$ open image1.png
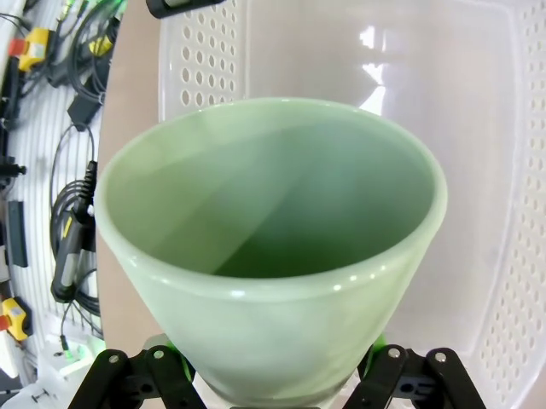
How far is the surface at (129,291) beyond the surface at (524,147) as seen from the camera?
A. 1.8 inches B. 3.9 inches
B
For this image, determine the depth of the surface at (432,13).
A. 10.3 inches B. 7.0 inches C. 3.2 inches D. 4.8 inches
B
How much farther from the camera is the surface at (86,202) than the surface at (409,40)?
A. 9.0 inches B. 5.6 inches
A
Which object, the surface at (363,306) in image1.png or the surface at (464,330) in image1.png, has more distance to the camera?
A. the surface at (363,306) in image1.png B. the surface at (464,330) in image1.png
B
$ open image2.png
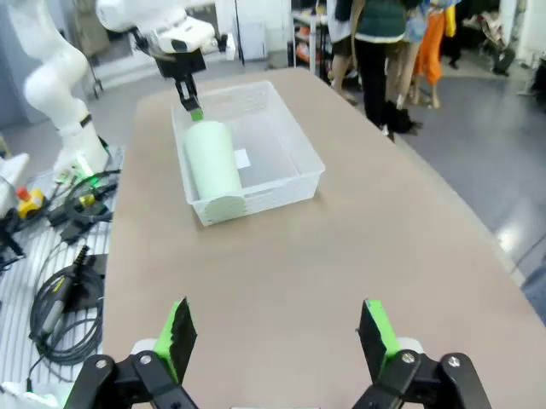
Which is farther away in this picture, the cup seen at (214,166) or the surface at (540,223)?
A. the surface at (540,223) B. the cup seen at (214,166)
A
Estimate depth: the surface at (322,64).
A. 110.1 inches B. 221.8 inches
A
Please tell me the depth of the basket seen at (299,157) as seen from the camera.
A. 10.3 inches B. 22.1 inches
B
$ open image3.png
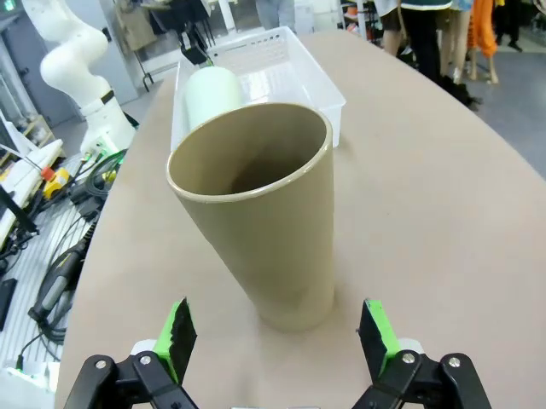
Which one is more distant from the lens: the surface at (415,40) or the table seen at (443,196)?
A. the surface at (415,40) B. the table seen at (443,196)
A
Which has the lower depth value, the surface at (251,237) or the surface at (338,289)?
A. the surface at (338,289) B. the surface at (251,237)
B
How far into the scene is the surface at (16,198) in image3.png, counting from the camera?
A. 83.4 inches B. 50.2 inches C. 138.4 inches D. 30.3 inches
D
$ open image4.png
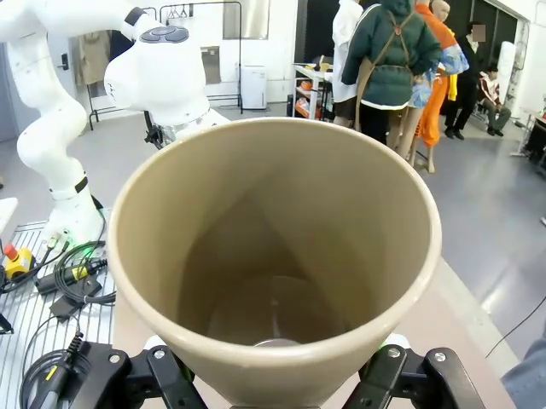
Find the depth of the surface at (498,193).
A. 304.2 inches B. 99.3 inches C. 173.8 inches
B
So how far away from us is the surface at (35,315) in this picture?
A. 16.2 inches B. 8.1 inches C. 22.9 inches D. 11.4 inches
C
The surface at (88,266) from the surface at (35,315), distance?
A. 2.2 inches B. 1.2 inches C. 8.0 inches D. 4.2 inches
C
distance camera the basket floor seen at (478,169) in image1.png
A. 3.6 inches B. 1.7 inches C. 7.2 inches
C
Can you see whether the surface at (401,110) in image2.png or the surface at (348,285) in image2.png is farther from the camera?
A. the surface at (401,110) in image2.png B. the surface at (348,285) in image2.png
A
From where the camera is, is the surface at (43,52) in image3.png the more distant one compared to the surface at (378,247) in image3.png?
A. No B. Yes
B
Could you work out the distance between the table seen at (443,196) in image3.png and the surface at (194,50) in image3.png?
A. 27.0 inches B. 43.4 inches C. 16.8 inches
C
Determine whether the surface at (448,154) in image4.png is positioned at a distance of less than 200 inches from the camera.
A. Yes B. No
A
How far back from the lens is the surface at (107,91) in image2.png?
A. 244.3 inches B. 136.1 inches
B
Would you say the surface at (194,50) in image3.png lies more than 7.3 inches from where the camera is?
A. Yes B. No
A
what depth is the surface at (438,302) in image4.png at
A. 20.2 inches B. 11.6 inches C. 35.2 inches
A
